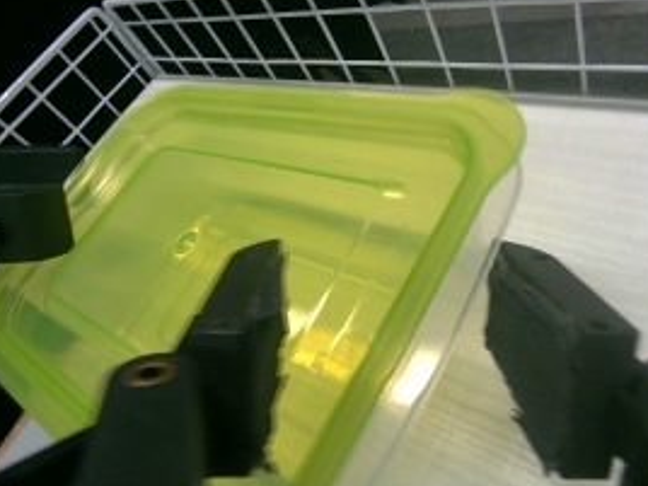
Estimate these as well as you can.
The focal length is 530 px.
In three-dimensional space, how far apart are point <557, 194> and point <182, 385>, in centimeters?
13.2cm.
Say which is nearer to the lens: point <180, 392> or point <35, 218>.
Point <180, 392>.
Tell me the distance from the viewpoint to point <148, 378>. Report lengths in centimeters.
6.7cm.
